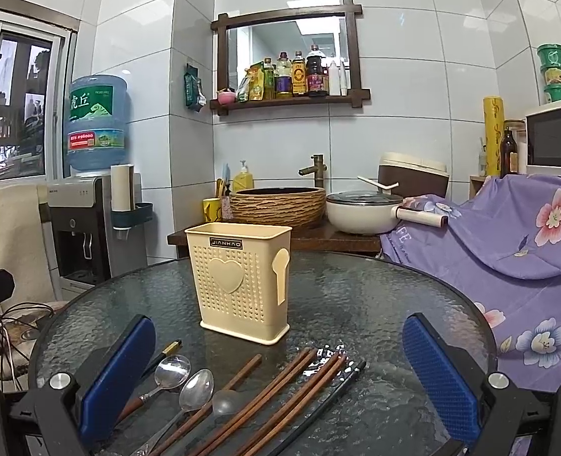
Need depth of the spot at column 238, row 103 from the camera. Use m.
1.38

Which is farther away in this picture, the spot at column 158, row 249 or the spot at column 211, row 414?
spot at column 158, row 249

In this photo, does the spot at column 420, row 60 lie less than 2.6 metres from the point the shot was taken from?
Yep

